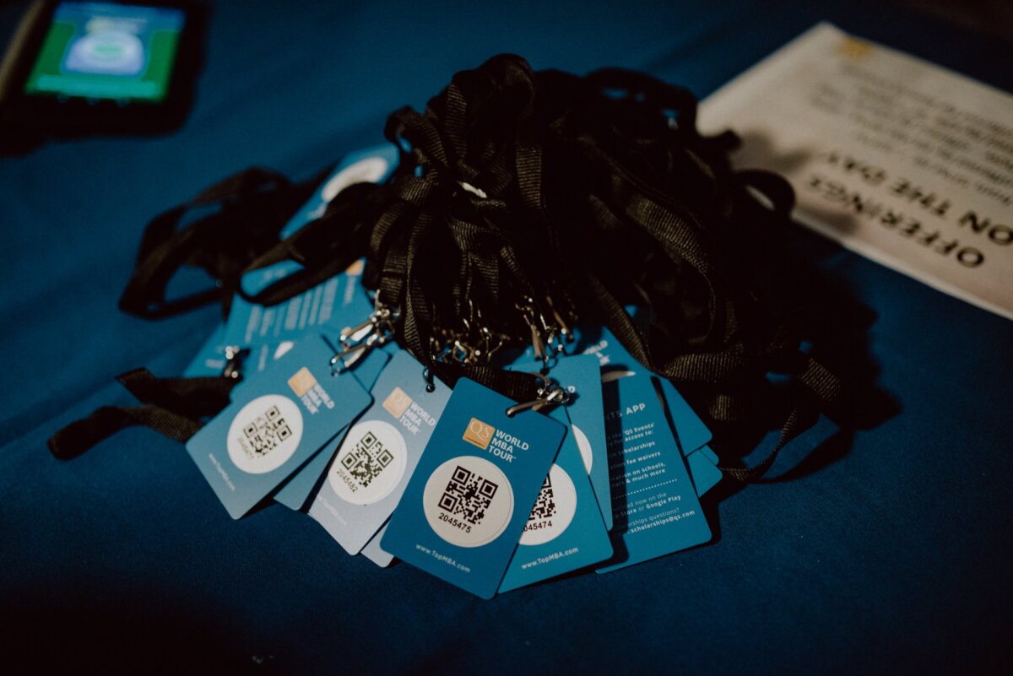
the qr code at pixel (468,494) how wide
[cm]
=> In reality, the qr code at pixel (468,494) is 2.3 cm wide.
the blue conference badge at pixel (473,489) how wide
[cm]
=> In reality, the blue conference badge at pixel (473,489) is 5.5 cm wide.
the white circular sticker at pixel (468,501) how wide
[cm]
=> In reality, the white circular sticker at pixel (468,501) is 4.1 cm wide.
the stack of blue badges at pixel (449,441) how wide
[cm]
=> In reality, the stack of blue badges at pixel (449,441) is 25.2 cm wide.
The white circular sticker at pixel (468,501) is how far from the stack of blue badges at pixel (449,441)? [cm]
=> In the real scene, the stack of blue badges at pixel (449,441) and the white circular sticker at pixel (468,501) are separated by 2.9 cm, point to point.
